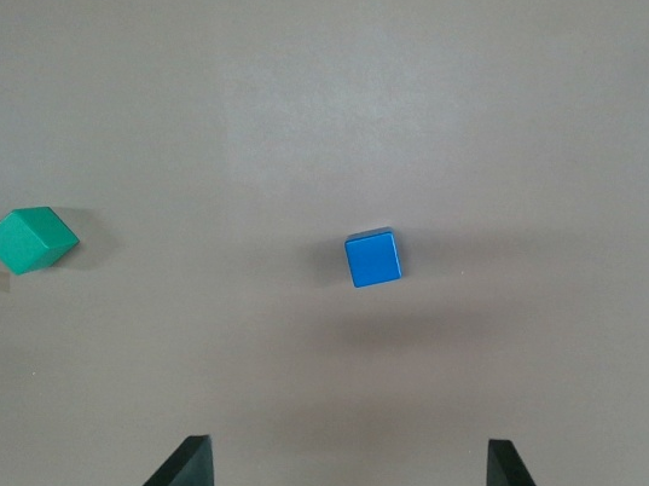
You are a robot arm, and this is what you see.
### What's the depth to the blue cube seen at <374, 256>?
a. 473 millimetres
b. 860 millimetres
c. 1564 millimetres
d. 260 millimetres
a.

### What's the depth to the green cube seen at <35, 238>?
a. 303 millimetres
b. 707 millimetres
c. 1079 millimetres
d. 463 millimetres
d.

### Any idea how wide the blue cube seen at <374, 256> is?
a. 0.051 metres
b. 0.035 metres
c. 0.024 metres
a.

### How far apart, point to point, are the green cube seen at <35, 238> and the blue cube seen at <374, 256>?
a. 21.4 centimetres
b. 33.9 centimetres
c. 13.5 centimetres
b.

